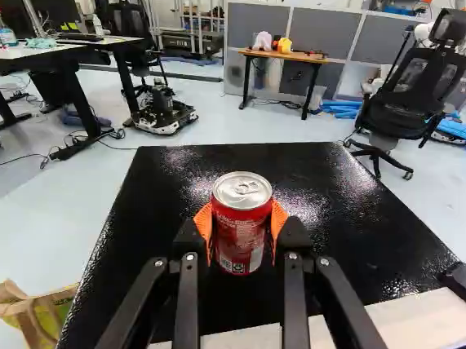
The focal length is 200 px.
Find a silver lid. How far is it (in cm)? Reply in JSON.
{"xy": [237, 189], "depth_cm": 18.3}
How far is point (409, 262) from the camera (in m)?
0.247
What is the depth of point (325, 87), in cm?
271.6
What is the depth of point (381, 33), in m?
2.381
